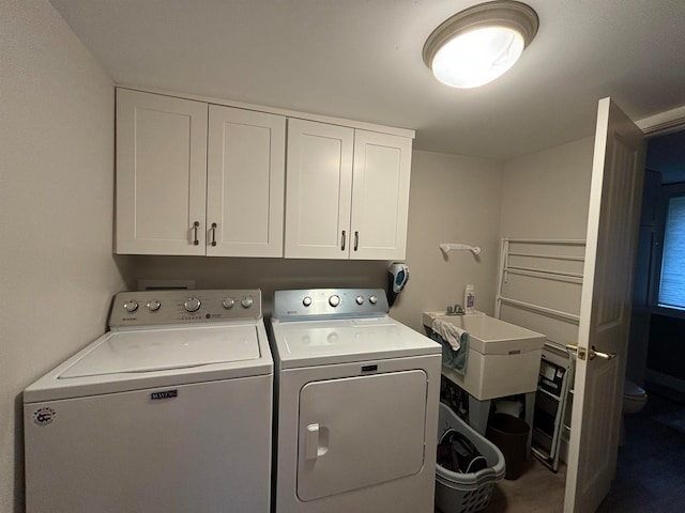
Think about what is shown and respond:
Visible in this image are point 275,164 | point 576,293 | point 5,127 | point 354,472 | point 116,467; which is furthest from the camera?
point 576,293

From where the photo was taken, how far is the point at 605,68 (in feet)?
3.86

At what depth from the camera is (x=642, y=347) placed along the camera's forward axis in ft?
10.2

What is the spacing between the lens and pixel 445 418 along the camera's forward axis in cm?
209

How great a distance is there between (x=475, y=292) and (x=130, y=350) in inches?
99.0

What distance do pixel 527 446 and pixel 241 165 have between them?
8.70 ft

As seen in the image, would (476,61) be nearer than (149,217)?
Yes

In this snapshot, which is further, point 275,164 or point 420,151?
point 420,151

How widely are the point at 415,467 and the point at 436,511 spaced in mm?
493

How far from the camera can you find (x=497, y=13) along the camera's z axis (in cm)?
87

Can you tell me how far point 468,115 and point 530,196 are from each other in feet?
3.64

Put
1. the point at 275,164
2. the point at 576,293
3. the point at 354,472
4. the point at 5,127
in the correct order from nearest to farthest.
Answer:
the point at 5,127 → the point at 354,472 → the point at 275,164 → the point at 576,293

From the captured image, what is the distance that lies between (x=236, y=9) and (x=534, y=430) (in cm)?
307

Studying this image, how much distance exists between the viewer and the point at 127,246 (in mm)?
1457

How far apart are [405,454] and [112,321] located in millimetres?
1573

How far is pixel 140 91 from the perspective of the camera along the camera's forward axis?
4.68ft

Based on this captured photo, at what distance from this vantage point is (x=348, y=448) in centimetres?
129

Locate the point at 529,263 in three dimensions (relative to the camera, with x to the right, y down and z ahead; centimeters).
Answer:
(154, 6, 237)

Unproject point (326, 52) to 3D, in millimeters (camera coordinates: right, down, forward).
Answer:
(-62, -818, 1148)

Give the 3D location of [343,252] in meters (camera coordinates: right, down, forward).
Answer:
(0.00, -0.02, 1.82)

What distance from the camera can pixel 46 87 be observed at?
94 cm

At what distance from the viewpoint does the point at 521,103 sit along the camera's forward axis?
1.49 metres

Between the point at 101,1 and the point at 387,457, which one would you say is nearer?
the point at 101,1
